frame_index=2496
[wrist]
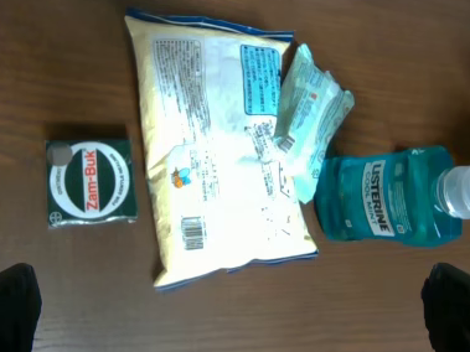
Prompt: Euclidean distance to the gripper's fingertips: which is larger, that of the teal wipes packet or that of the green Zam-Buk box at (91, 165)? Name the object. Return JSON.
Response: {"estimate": "teal wipes packet"}

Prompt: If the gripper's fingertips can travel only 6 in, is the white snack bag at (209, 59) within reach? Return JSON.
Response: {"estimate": false}

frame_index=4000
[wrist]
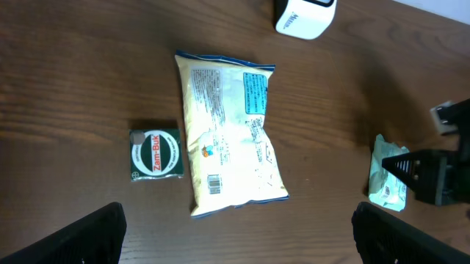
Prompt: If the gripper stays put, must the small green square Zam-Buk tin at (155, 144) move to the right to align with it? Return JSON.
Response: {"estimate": true}

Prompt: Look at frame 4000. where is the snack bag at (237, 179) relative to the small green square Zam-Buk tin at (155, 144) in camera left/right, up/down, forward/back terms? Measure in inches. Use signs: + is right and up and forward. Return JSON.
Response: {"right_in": 4.0, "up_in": -1.8, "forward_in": 0.4}

